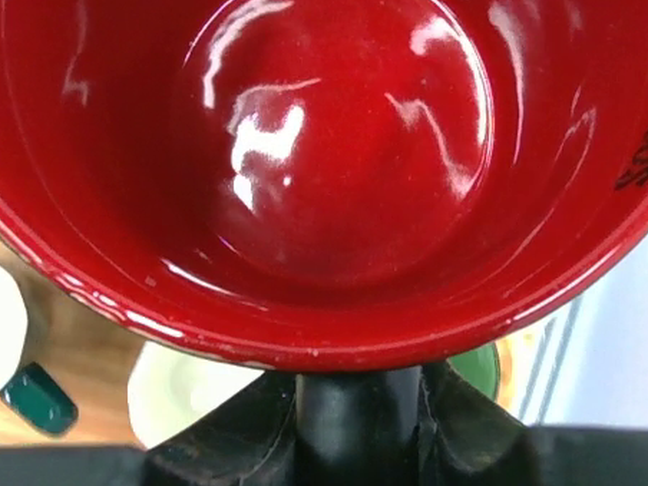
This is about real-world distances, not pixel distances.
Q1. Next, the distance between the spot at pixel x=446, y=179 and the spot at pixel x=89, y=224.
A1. Roughly 0.075 meters.

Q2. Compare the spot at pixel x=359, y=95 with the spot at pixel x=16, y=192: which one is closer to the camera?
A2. The spot at pixel x=16, y=192 is closer.

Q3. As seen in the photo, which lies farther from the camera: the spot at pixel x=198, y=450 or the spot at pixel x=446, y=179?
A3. That's the spot at pixel x=446, y=179.

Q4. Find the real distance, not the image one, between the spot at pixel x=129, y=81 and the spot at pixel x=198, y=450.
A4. It comes to 0.083 meters.

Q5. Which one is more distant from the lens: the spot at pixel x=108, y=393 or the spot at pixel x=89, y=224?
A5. The spot at pixel x=108, y=393, I'd say.

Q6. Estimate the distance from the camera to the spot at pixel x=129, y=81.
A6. Approximately 0.127 meters.

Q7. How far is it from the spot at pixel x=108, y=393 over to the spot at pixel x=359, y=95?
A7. Just about 0.307 meters.

